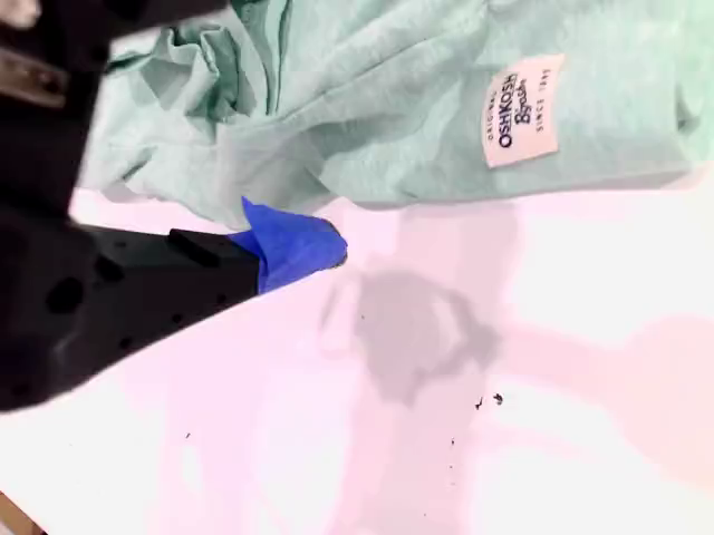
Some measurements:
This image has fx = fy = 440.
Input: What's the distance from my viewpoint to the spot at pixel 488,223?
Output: roughly 13.0 cm
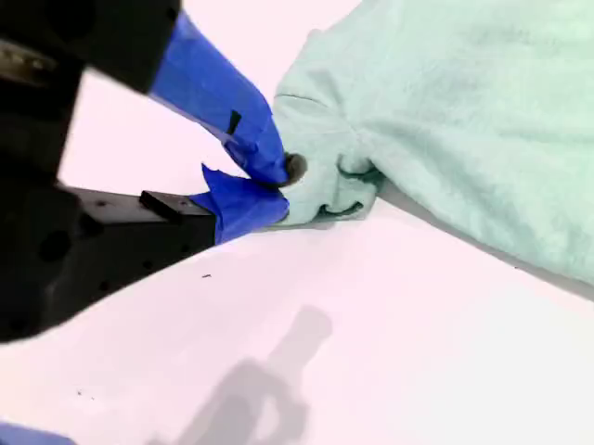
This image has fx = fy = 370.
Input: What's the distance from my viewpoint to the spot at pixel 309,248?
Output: roughly 17.7 cm
